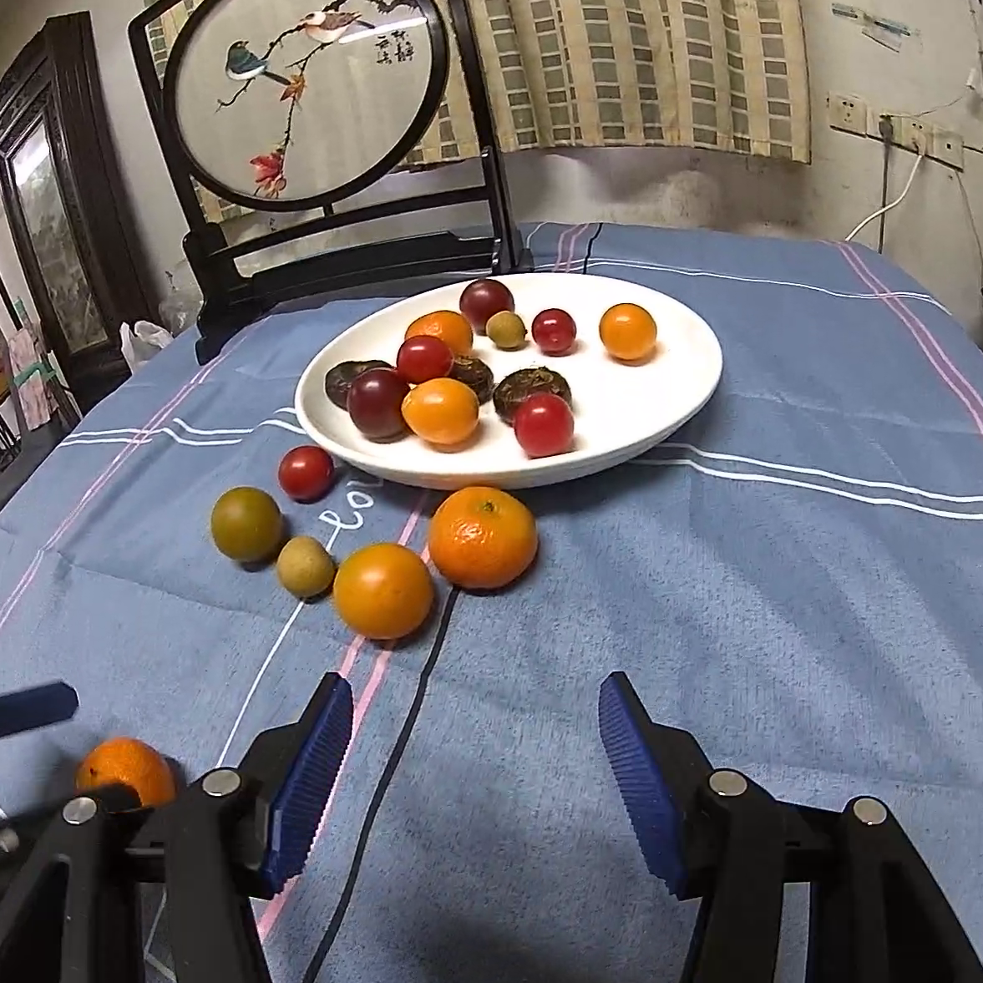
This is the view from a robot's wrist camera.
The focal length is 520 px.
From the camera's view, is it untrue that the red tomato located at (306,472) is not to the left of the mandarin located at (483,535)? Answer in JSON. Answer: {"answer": "yes"}
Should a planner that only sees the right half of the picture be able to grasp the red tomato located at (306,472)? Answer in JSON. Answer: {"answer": "no"}
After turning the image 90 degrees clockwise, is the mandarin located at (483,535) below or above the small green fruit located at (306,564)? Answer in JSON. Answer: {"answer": "below"}
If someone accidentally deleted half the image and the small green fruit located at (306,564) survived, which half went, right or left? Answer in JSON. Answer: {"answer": "right"}
